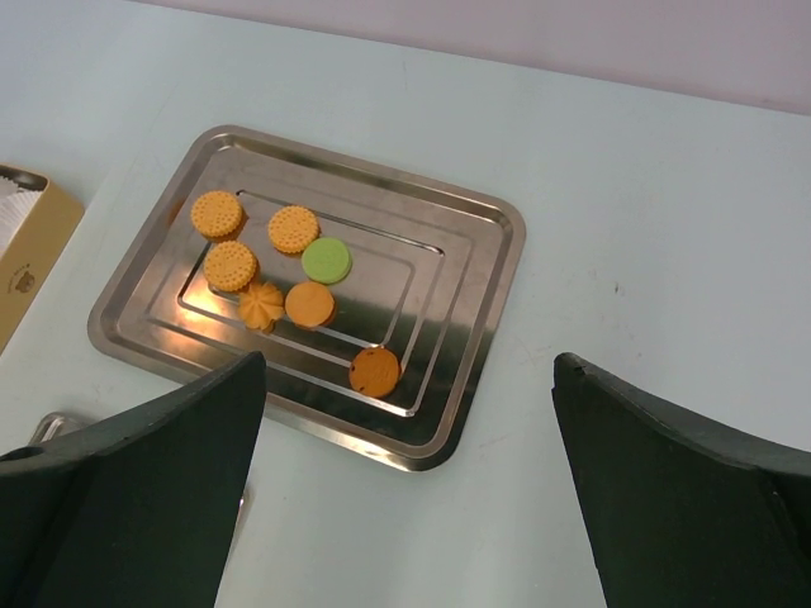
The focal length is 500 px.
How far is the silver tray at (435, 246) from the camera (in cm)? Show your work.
Real size ≈ 34.5 cm
Opposite edges: (142, 228), (488, 347)
Size in the image = √((488 − 142)² + (347 − 228)²) = 366 px
Depth = focal length × real size ÷ size in the image = 500 × 34.5 ÷ 366 = 47.1 cm
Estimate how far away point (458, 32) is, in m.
0.518
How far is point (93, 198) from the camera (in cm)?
50.2
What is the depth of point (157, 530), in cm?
8.7
